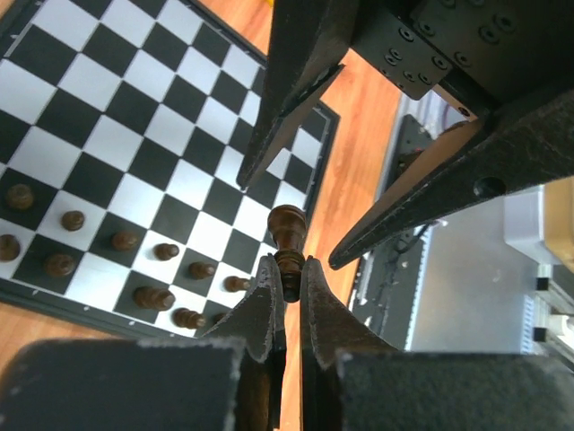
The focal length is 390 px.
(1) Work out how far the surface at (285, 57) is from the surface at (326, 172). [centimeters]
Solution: 37.0 cm.
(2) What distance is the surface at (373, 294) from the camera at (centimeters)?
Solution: 50.8 cm.
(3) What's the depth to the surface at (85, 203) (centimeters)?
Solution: 30.2 cm.
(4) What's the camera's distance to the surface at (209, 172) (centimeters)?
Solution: 36.9 cm.
